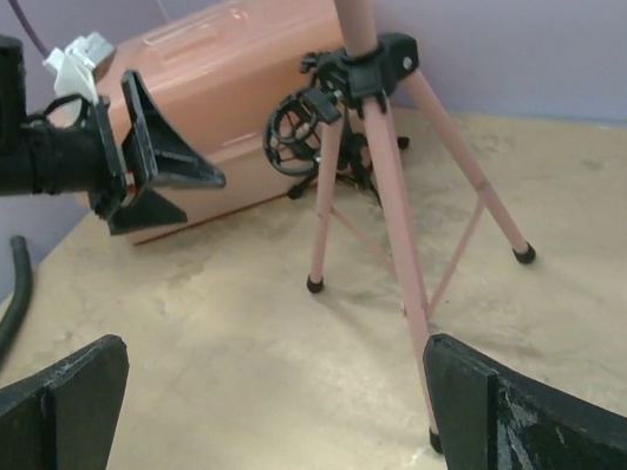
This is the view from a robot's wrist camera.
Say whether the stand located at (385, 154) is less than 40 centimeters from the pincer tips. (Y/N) Y
